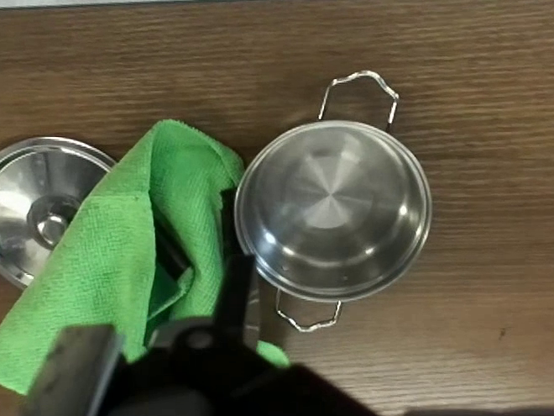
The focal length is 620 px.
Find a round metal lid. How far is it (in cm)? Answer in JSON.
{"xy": [30, 208], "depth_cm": 33.5}
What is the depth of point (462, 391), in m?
0.387
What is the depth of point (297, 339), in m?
0.370
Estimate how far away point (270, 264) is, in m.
0.325
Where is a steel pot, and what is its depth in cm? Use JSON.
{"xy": [332, 210], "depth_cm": 33.1}
